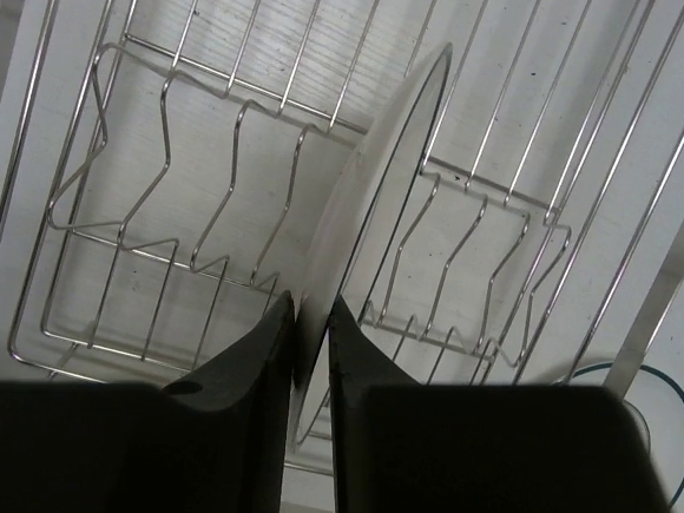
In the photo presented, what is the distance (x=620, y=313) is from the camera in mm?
364

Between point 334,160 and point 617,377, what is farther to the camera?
point 617,377

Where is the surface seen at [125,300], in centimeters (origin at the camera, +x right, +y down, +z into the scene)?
(-13.6, 2.8, 28.7)

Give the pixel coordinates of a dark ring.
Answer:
(651, 418)

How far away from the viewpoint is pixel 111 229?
27.6 cm

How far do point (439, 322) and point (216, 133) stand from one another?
0.650 ft

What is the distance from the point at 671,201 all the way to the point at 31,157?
1.434 ft

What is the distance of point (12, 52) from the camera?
245 millimetres

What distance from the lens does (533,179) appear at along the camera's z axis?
322 mm

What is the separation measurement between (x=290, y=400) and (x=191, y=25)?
230 millimetres

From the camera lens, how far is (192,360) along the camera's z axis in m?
0.305

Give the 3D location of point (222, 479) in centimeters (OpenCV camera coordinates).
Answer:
(-1.5, 2.8, 5.8)

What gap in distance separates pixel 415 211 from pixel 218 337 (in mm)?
156

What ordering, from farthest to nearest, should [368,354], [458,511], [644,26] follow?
[644,26] → [368,354] → [458,511]

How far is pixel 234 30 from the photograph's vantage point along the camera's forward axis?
0.870 feet

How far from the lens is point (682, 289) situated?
370mm

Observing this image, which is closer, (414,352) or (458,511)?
(458,511)

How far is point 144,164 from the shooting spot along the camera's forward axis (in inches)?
10.70
